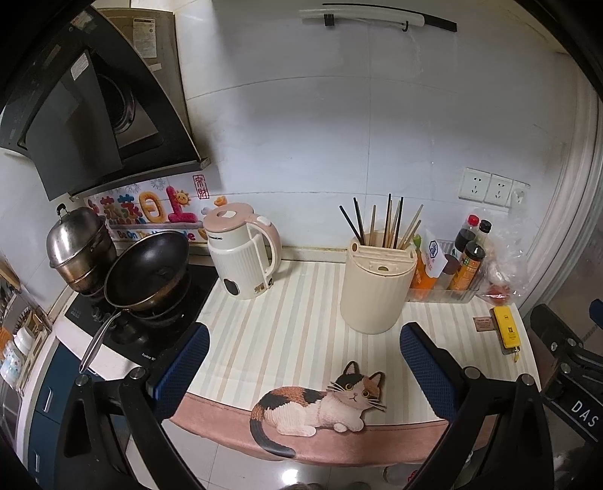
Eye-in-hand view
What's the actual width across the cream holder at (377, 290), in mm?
about 134 mm
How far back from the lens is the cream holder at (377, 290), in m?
about 0.403 m
